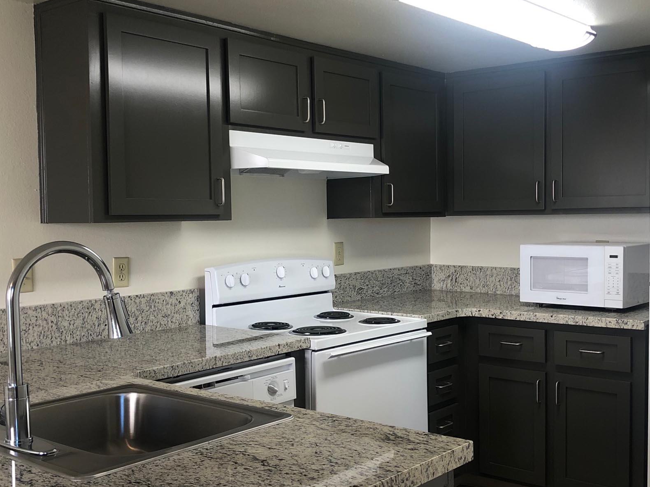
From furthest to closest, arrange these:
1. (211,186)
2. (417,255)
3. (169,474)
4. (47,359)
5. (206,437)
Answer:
(417,255)
(211,186)
(47,359)
(206,437)
(169,474)

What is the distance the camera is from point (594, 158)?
141 inches

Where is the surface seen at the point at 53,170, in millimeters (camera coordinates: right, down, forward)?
(-927, -249, 2788)

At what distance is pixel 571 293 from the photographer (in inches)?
135

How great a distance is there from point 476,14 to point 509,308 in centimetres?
142

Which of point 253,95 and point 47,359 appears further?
point 253,95

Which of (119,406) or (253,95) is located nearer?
(119,406)

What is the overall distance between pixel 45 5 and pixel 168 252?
39.5 inches

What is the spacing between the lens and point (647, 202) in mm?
3427

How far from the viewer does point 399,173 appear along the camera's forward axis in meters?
3.85

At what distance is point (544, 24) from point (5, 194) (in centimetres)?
197

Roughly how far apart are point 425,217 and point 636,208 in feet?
3.86

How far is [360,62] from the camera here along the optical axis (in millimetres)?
3617

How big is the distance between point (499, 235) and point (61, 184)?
93.4 inches

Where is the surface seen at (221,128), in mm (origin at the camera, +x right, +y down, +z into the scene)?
(-386, -429, 3020)

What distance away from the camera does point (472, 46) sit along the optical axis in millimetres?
3432

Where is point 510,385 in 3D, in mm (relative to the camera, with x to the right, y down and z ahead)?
(833, 638, 3509)

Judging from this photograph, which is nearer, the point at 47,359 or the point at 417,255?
the point at 47,359

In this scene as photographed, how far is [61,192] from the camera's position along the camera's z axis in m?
2.76

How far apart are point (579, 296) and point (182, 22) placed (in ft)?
6.50

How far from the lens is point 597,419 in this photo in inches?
129

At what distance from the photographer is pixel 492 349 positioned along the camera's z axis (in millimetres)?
3553

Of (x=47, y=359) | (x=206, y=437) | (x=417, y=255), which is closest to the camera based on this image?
(x=206, y=437)
